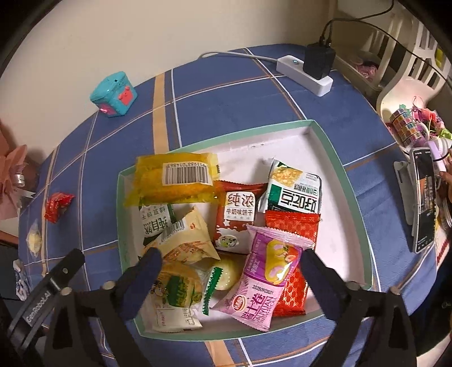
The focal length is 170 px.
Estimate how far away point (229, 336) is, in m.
0.138
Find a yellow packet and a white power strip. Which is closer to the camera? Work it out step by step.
Yellow packet: pixel (171, 177), depth: about 15.8 cm
White power strip: pixel (289, 65), depth: about 24.3 cm
Depths: 15.8 < 24.3
Answer: yellow packet
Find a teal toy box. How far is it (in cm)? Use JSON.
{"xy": [115, 94], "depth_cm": 24.6}
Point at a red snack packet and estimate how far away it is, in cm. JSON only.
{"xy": [303, 224], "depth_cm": 16.3}
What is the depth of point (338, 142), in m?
0.213
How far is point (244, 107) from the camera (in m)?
0.250
